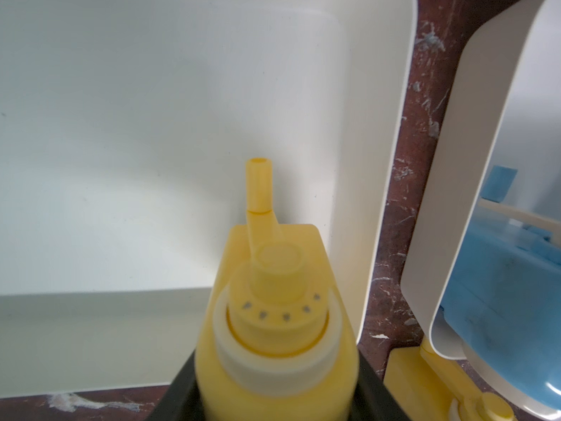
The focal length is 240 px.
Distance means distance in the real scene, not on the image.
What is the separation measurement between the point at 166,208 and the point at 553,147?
243 mm

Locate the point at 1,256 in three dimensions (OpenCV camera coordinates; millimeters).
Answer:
(-163, 25, 135)

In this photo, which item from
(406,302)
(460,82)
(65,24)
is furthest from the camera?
(406,302)

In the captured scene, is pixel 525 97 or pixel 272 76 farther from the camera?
pixel 525 97

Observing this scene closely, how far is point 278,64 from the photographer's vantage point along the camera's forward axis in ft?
0.397

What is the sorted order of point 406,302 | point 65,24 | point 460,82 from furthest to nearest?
1. point 406,302
2. point 460,82
3. point 65,24

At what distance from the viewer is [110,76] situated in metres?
0.114

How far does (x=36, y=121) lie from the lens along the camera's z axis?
0.379 ft

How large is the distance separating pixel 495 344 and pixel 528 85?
13.6 centimetres

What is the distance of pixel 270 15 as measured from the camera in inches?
4.49

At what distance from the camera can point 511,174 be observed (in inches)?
5.37

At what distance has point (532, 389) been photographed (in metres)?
0.109

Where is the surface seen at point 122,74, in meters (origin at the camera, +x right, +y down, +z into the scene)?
(-0.077, -0.062, 0.114)

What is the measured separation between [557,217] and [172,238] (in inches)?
10.37

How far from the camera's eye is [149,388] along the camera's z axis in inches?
7.27

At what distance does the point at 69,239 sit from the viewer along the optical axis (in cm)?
13.7

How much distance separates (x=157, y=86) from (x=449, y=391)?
0.251 metres

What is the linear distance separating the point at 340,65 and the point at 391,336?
0.631 feet

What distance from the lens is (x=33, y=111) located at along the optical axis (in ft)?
0.375

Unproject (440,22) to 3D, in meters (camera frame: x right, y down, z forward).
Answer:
(0.084, -0.093, 0.127)

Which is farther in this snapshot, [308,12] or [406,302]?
[406,302]

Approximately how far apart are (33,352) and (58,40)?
0.519ft

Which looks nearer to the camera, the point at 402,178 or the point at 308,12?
the point at 308,12
